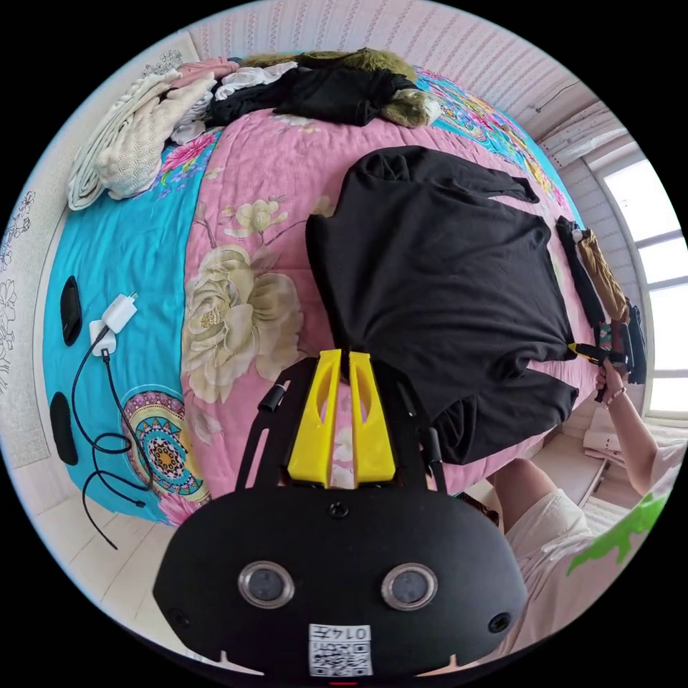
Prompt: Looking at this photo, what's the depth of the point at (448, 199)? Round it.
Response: Its depth is about 10 in.

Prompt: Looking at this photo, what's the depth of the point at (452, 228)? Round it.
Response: Its depth is about 10 in.

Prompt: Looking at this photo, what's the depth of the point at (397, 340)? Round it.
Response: Its depth is about 9 in.

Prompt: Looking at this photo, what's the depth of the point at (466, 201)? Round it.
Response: Its depth is about 10 in.

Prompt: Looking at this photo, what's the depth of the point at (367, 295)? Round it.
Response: Its depth is about 9 in.

